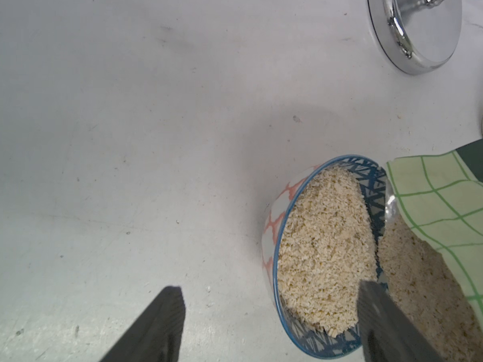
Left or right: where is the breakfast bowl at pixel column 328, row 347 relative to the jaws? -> right
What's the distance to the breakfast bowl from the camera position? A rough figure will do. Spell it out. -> seventeen centimetres
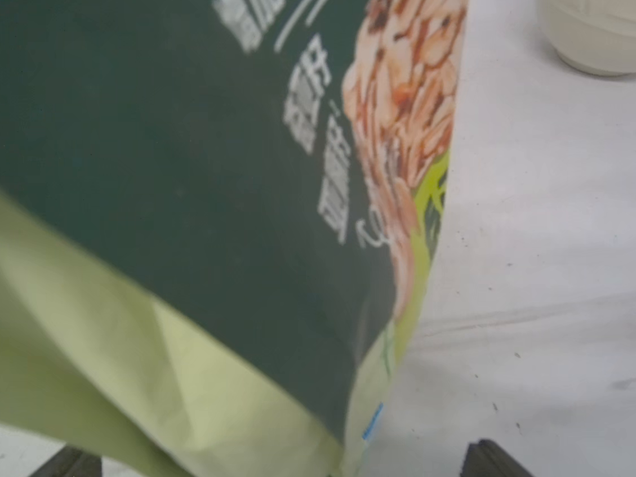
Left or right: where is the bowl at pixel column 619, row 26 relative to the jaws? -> right
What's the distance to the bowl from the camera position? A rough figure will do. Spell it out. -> twenty centimetres
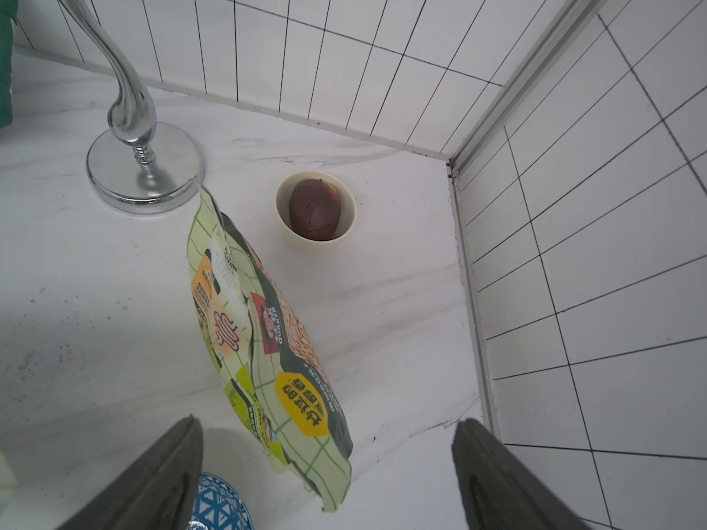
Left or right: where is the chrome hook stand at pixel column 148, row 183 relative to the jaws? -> left
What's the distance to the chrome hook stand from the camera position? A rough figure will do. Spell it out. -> forty-one centimetres
